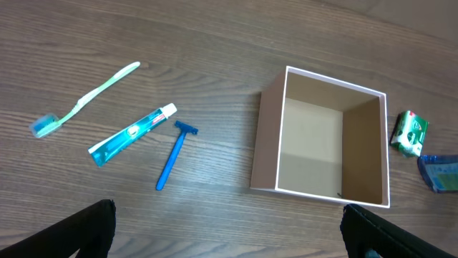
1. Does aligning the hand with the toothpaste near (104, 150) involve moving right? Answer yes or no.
No
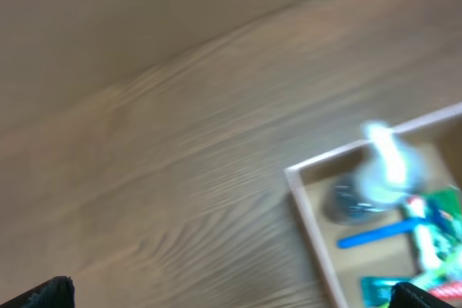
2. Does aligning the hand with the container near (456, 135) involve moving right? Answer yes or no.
Yes
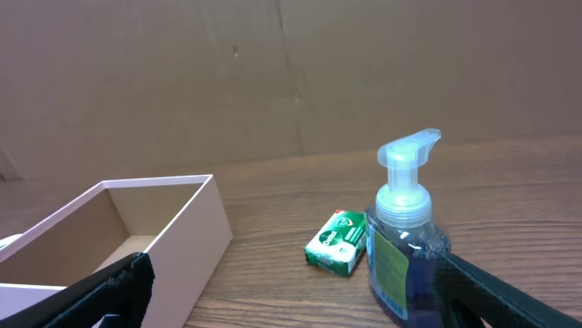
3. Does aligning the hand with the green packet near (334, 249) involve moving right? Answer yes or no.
Yes
